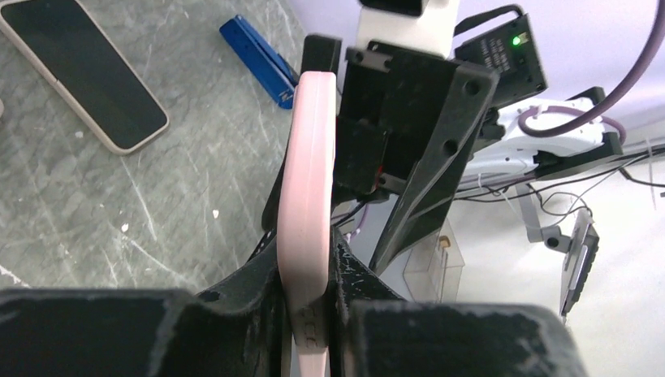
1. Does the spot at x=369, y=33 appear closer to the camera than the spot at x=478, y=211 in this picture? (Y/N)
Y
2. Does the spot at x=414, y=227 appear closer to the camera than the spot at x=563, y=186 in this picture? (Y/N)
Y
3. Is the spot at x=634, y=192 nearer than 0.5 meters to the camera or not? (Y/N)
N
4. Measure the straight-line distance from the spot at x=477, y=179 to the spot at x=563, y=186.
about 0.215 meters
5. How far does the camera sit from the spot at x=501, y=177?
about 0.760 meters
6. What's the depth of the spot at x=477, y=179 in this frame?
about 0.783 meters
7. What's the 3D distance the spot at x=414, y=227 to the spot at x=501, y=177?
about 0.637 meters
